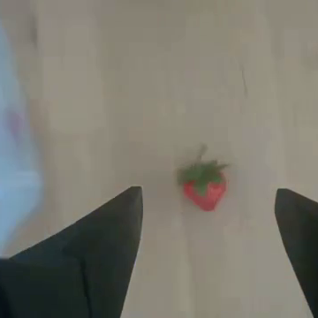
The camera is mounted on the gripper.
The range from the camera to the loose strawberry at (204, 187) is 22.6 centimetres.
